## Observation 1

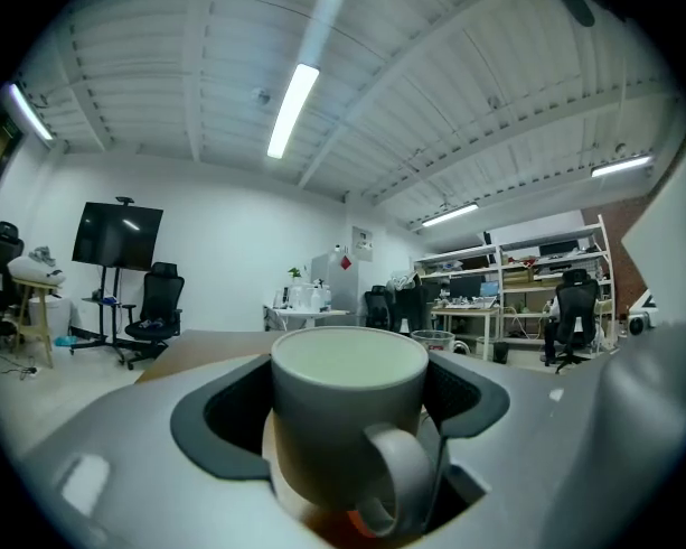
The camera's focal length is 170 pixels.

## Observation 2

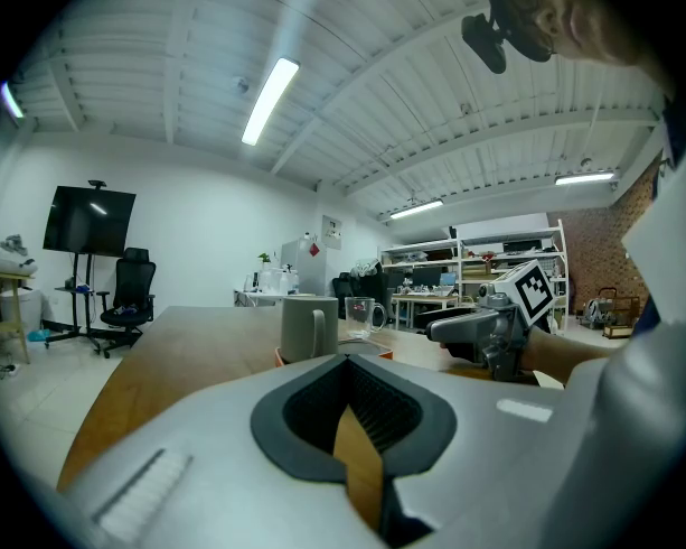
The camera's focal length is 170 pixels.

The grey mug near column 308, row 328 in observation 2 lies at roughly 0.20 m from the camera.
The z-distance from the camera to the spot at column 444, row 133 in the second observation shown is 1.75 m.
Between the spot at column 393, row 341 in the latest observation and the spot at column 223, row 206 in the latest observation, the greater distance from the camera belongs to the spot at column 223, row 206 in the latest observation.
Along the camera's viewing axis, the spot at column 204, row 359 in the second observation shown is 0.22 m out.
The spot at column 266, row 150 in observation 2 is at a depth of 2.26 m.
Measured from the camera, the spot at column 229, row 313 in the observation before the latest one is 1.99 m away.
